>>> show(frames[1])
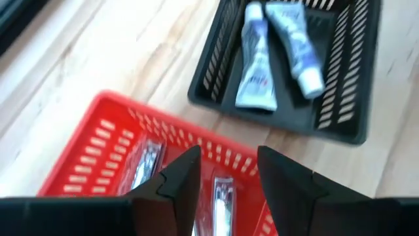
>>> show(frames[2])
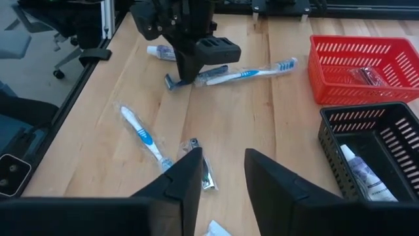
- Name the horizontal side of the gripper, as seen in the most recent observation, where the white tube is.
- right
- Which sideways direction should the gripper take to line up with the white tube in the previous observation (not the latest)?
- right
